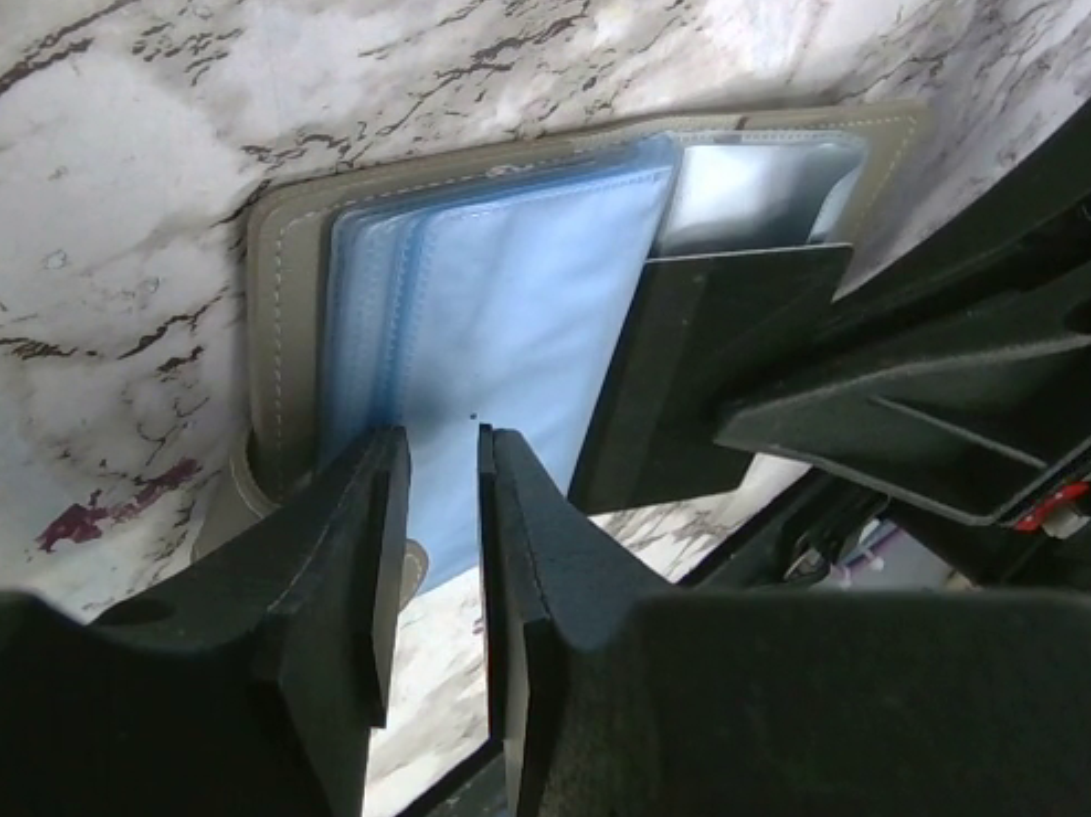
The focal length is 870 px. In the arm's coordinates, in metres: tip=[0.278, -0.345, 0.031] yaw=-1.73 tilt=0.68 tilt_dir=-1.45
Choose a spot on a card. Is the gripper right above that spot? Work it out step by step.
Card: pixel (712, 361)
Where the gripper would land: (421, 429)
Gap right in the image ≈ 0.076 m
Gap up in the image ≈ -0.021 m, after correcting for the viewing angle (in raw pixels, the point is above the landing spot)
Image right, in the arm's axes = (cos(yaw), sin(yaw)) = (cos(-1.73), sin(-1.73)) = (-0.159, -0.987)
Image up, in the arm's axes = (-sin(yaw), cos(yaw)) = (0.987, -0.159)
Move = gap right × image right + gap up × image up = 0.076 × (-0.159, -0.987) + (-0.021) × (0.987, -0.159) = (-0.033, -0.072) m
Target = tip + move = (0.278, -0.345) + (-0.033, -0.072) = (0.245, -0.417) m
Distance to move = √((-0.033)² + (-0.072)²) = 0.079 m
Lined up (within 0.02 m)? 0.079 ≥ 0.02, so no
